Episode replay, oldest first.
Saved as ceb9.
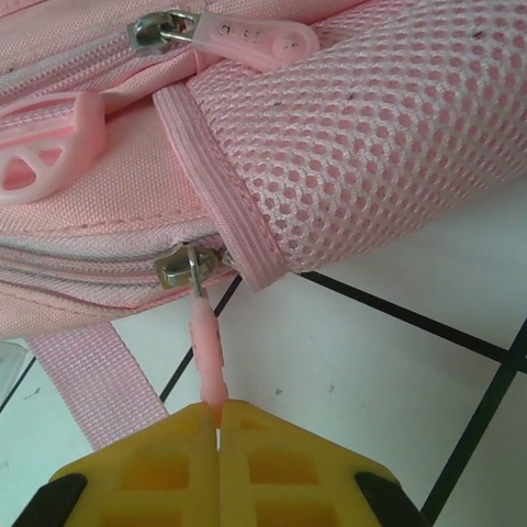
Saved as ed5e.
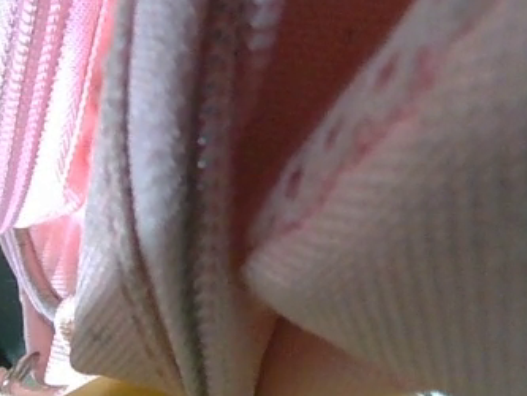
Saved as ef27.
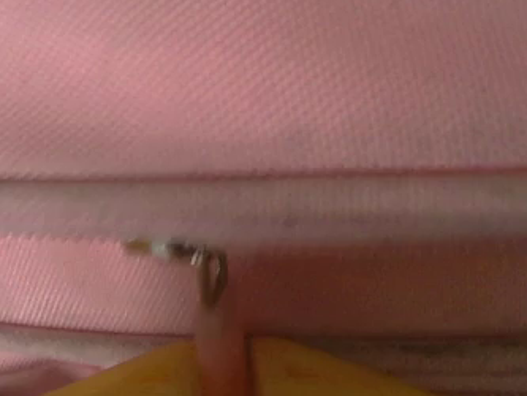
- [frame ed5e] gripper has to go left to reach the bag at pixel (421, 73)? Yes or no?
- no
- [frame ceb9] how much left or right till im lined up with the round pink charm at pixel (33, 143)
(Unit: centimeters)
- Probably 4.3 cm left.
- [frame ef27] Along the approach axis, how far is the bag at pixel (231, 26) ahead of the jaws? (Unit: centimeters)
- About 0.6 cm along the axis.
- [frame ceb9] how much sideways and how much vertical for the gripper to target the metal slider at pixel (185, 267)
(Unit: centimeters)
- Move 0.7 cm left and 2.9 cm up.
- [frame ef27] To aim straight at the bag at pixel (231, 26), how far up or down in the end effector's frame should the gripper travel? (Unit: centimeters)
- Estimate: 5.1 cm up.
